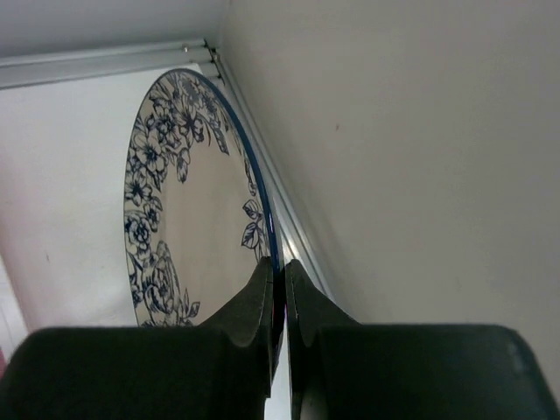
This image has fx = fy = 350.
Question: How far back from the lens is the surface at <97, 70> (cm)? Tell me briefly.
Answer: Seen from the camera, the surface at <97, 70> lies at a depth of 47.2 centimetres.

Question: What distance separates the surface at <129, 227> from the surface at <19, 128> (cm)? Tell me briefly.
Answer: The Euclidean distance from the surface at <129, 227> to the surface at <19, 128> measures 26.6 centimetres.

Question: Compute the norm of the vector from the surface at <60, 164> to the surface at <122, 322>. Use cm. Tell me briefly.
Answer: The surface at <60, 164> and the surface at <122, 322> are 20.4 centimetres apart.

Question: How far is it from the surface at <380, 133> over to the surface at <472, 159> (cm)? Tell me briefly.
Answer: The Euclidean distance from the surface at <380, 133> to the surface at <472, 159> measures 10.3 centimetres.

